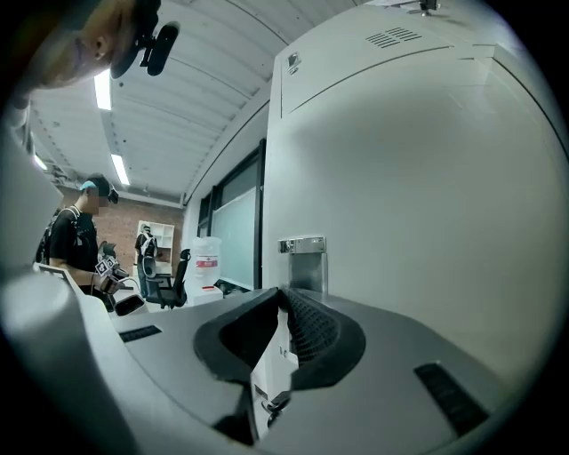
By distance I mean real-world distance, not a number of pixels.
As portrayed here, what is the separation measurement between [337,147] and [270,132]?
0.123 metres

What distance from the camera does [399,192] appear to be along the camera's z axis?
3.11 inches

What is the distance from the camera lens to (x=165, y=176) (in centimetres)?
252.0

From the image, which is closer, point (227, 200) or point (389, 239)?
point (389, 239)

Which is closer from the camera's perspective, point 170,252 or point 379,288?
point 379,288

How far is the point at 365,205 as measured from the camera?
0.095 m

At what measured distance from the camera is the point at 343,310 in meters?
0.065

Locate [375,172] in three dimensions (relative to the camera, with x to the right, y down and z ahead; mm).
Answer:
(75, -42, 93)

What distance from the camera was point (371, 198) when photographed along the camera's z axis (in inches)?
3.69

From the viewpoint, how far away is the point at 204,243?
1.126 meters

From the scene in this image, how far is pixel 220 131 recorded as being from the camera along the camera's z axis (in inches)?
66.21

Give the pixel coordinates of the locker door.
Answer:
[427, 205]

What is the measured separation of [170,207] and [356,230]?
489.1cm

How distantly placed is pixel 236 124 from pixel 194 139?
0.886m

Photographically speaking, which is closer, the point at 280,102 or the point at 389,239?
the point at 389,239

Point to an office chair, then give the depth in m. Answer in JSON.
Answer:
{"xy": [180, 280], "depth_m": 1.643}

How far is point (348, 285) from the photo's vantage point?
9.3 centimetres

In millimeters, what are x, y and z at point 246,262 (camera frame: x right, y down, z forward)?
(-461, 466, 1570)

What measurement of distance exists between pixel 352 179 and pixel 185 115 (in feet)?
7.537
